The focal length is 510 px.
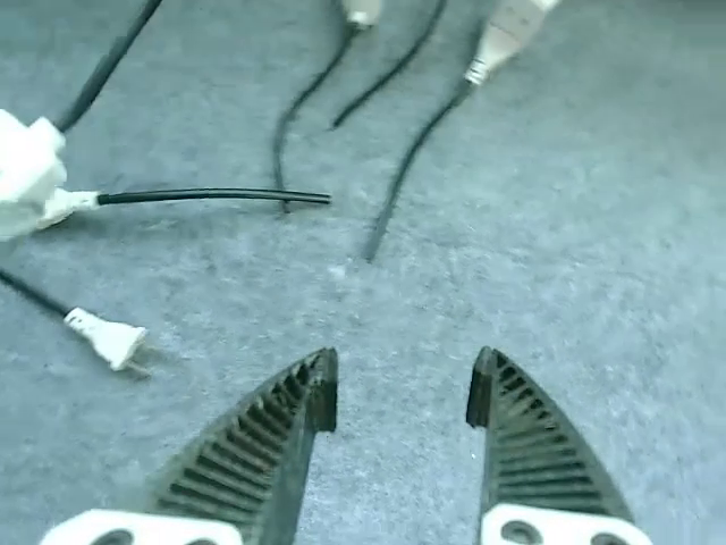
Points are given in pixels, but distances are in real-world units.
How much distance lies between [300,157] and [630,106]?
0.733 ft

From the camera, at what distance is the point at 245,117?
31.0cm

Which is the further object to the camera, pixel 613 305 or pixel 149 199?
pixel 613 305

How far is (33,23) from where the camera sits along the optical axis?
30.1 centimetres

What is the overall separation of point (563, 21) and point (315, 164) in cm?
19.7

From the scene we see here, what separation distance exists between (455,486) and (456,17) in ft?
0.96

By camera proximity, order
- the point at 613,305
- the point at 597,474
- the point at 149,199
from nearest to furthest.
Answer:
1. the point at 597,474
2. the point at 149,199
3. the point at 613,305

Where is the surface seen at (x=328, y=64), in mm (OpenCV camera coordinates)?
(-28, -131, 321)

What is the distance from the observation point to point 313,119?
0.32 meters

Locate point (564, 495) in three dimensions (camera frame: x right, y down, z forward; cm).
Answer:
(3.1, 3.6, 8.2)

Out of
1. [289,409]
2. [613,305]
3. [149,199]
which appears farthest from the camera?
[613,305]

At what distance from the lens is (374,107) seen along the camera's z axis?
1.054 ft

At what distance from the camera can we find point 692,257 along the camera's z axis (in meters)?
0.34

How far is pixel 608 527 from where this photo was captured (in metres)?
0.07

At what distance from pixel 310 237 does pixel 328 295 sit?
0.04m

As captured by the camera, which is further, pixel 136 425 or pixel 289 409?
pixel 136 425

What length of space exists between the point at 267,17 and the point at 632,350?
30.9 centimetres

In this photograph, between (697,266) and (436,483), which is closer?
(436,483)

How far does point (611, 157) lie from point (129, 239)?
0.998 ft

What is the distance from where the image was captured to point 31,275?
0.28 m

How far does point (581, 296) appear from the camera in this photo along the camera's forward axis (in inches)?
12.69

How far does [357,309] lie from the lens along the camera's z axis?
11.93 inches

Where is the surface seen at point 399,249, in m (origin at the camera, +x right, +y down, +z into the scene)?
(0.016, -0.015, 0.311)
